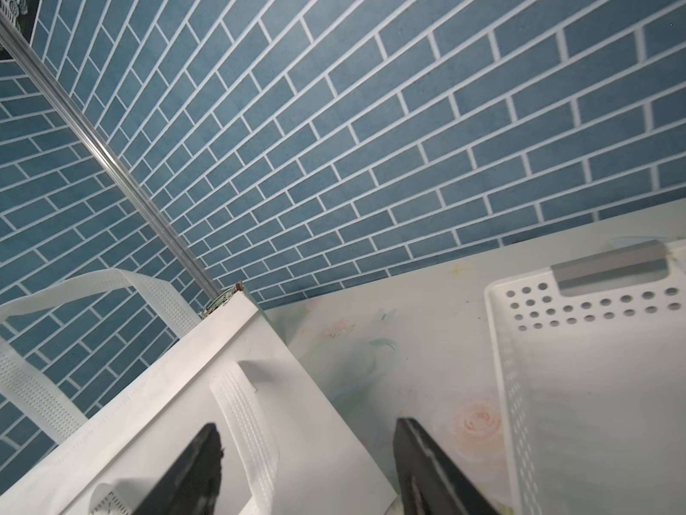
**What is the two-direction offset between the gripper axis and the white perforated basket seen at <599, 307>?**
Move the gripper 0.307 m right and 0.081 m down.

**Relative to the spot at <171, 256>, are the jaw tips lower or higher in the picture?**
The jaw tips are lower in the picture.

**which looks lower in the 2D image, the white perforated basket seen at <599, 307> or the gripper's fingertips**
In the 2D image, the gripper's fingertips appear lower than the white perforated basket seen at <599, 307>.

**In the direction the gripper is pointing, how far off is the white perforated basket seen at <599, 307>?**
0.191 m ahead.

